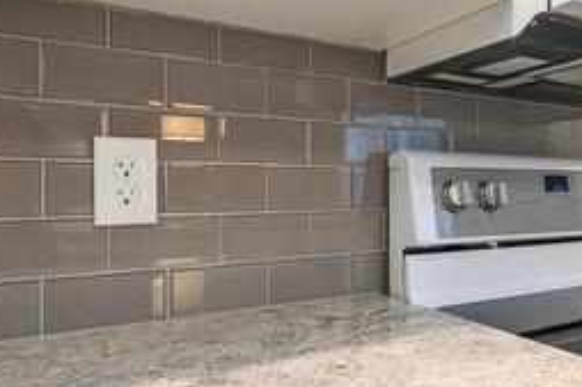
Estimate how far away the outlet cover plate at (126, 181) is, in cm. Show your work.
Opposite edges: (125, 136), (125, 226)
Physical span ~ 12.4 cm
Apparent span = 226 - 136 = 90 px
Focal length ~ 560 px
Distance = focal length * physical span / apparent span = 560 * 12.4 / 90 = 77.2 cm
